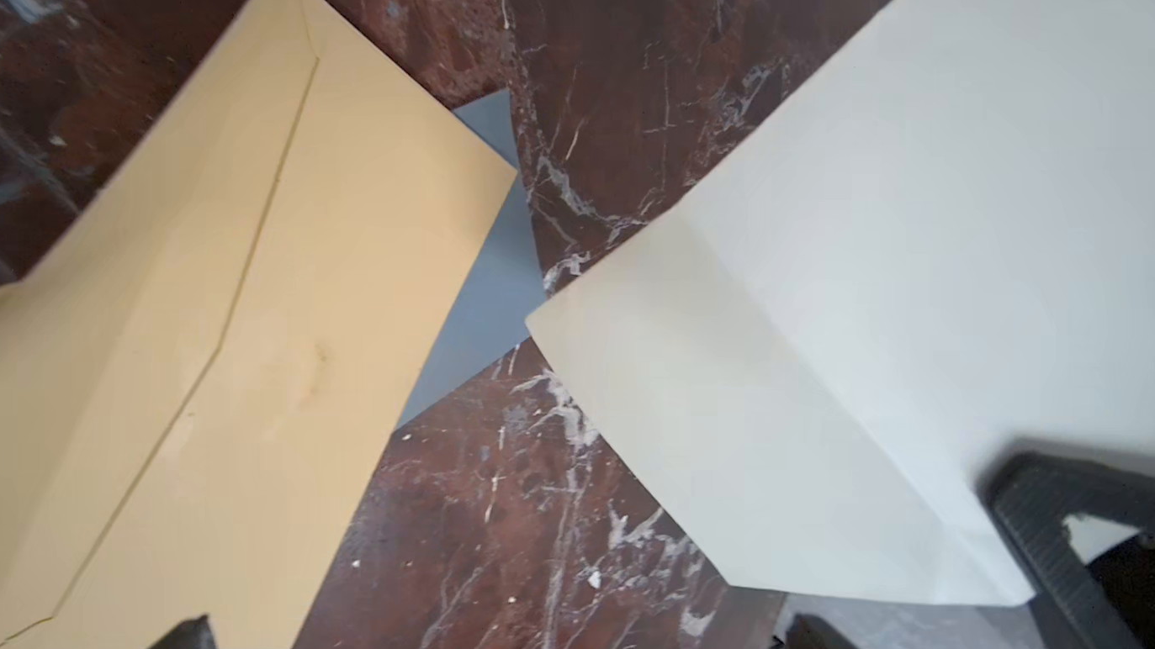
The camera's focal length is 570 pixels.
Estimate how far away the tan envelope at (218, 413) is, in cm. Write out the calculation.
Real span ~ 14.5 cm
Endpoints: (47, 255), (344, 529)
Span in the image = sqrt((344 - 47)**2 + (529 - 255)**2) = 404 px
Depth = focal length * real span / span in the image = 570 * 14.5 / 404 = 20.5 cm
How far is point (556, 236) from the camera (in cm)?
28.3
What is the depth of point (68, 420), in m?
0.173
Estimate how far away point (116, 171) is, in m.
0.165
